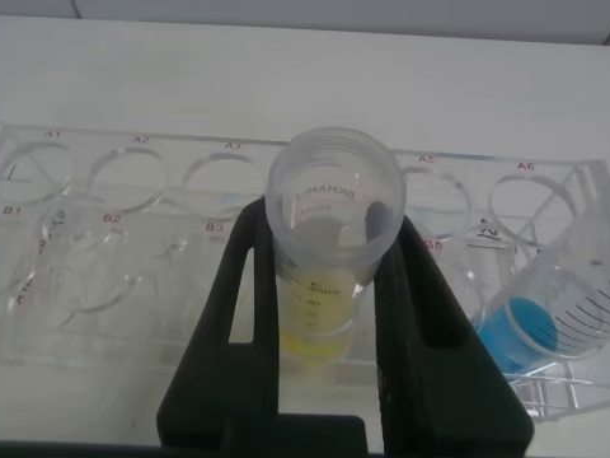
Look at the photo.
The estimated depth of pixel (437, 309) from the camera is nine centimetres.
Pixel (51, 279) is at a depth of twenty centimetres.
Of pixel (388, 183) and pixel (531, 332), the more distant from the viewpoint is pixel (531, 332).
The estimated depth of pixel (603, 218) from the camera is nine centimetres.
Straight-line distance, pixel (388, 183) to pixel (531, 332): seven centimetres.
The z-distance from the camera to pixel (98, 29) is thirty-one centimetres.
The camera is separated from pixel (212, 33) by thirty-one centimetres.
